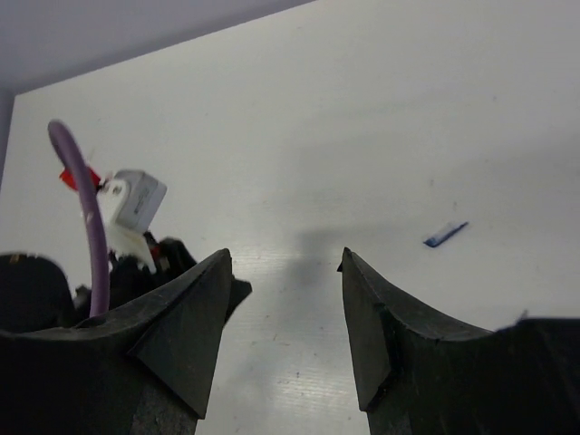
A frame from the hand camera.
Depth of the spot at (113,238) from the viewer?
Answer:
27.0 cm
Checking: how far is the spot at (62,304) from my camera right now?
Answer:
19.3 cm
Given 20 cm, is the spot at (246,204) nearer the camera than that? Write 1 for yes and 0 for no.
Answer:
0
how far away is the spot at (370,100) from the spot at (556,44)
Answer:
21.0 cm
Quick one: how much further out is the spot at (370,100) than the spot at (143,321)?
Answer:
38.5 cm
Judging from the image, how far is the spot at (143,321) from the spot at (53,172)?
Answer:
73.1 cm
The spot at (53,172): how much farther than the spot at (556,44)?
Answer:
27.0 cm
